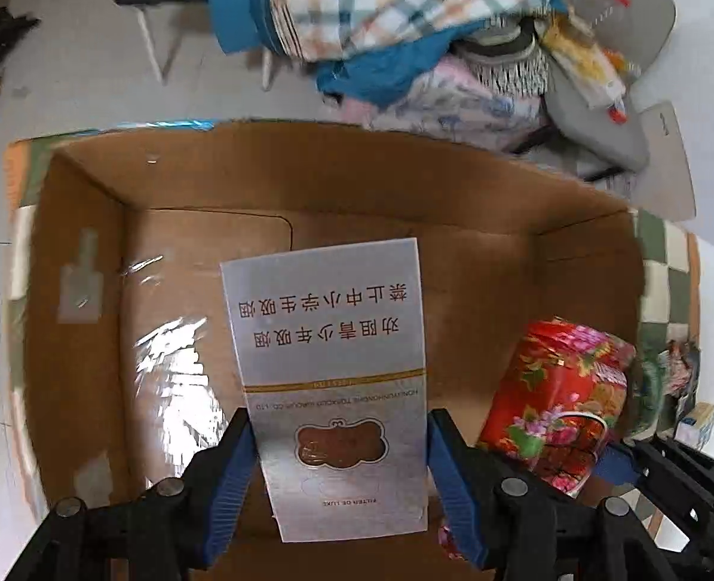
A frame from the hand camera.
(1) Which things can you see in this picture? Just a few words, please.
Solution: cardboard box, white carton, red floral container, gripper, chair, fabric
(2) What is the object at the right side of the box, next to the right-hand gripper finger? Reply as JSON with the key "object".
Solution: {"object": "red floral-patterned container"}
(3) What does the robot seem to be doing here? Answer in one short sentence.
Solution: It is gripping an item over an open box, either picking it up or putting it in.
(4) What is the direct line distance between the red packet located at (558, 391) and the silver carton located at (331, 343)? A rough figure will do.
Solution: 85 mm
